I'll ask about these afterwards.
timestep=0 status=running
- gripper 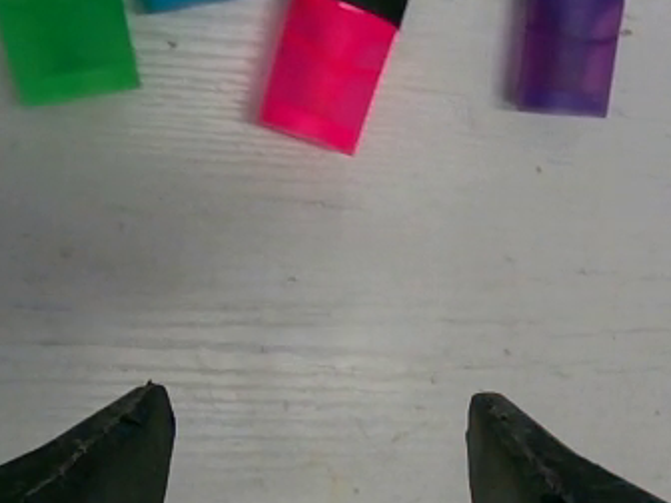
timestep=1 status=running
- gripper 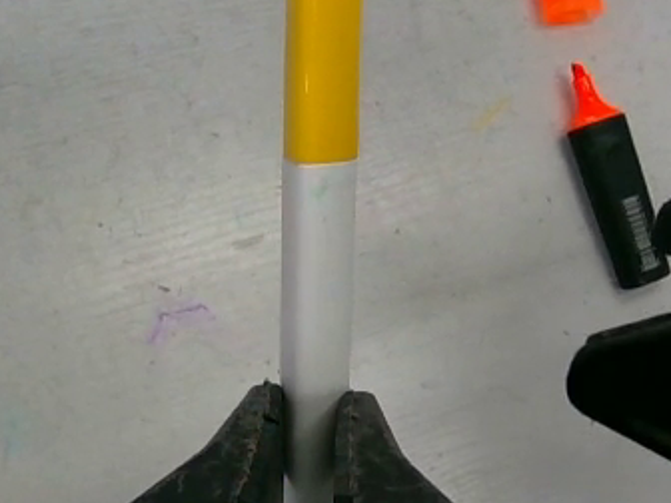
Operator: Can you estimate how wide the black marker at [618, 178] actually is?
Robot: I'd estimate 2.6 cm.
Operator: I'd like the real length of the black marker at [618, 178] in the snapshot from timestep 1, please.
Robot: Best guess, 10.0 cm.
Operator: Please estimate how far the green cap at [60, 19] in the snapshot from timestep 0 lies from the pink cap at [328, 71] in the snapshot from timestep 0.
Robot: My estimate is 5.9 cm.
